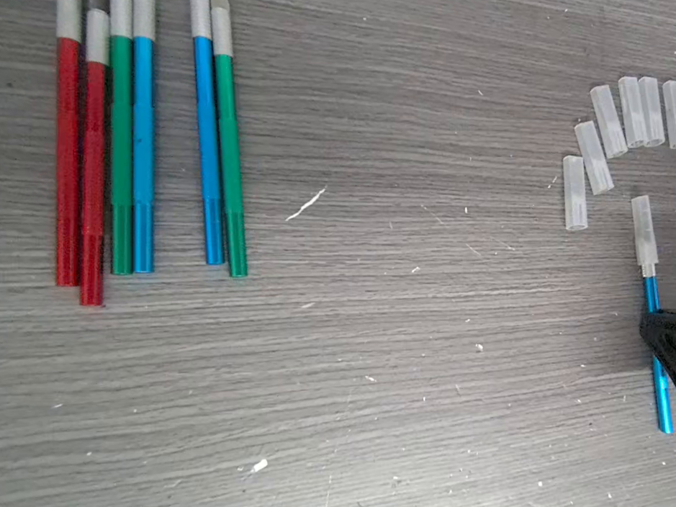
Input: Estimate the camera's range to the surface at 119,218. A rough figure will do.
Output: Somewhere near 0.23 meters.
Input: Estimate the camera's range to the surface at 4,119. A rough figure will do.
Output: Somewhere near 0.24 meters.
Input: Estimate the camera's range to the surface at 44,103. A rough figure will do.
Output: Somewhere near 0.24 meters.
